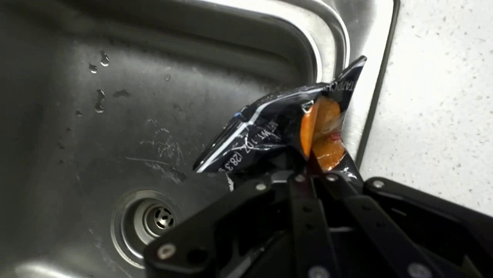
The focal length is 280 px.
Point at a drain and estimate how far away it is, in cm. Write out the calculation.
Pixel: (146, 214)
Opposite edges: (118, 251), (163, 194)
Size in pixels = √((163 - 118)² + (251 - 194)²) = 73 px
Actual size ≈ 11.2 cm
Distance from the camera = focal length · actual size / size in pixels = 280 · 11.2 / 73 = 43.0 cm
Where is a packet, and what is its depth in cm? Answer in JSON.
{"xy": [285, 127], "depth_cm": 15.2}
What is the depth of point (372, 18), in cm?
23.1
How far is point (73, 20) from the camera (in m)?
0.382
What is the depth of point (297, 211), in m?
0.096
